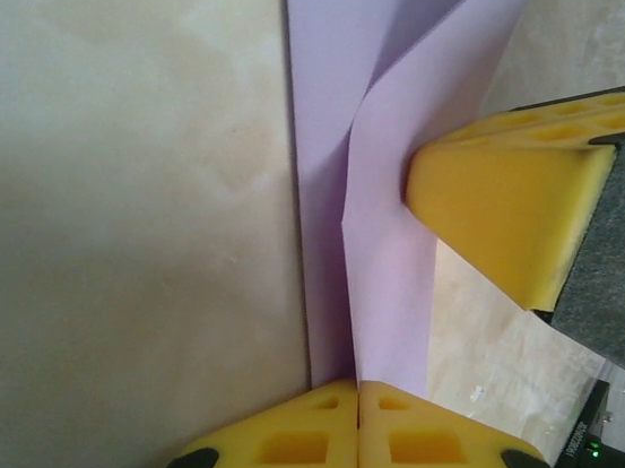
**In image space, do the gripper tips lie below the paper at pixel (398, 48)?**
Yes.

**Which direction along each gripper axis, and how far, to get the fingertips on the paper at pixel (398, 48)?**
Right: 8 millimeters, then up: 68 millimeters, then forward: 29 millimeters.

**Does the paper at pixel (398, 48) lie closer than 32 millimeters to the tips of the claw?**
No.

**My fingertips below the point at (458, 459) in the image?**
No.

